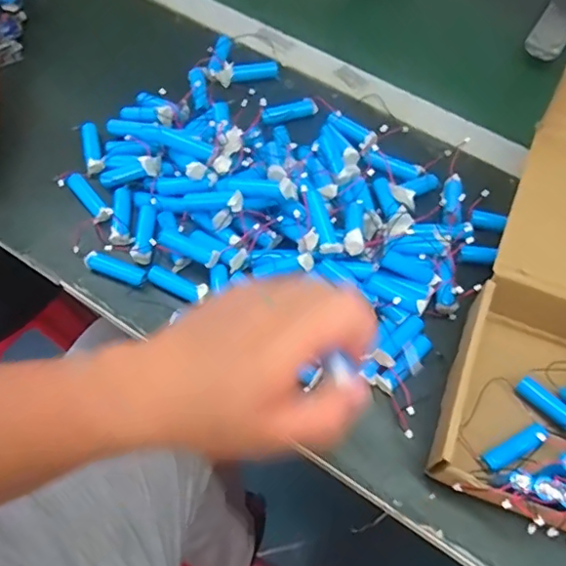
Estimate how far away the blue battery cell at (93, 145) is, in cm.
50.1
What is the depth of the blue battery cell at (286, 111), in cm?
52.1
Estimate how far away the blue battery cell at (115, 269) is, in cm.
44.3
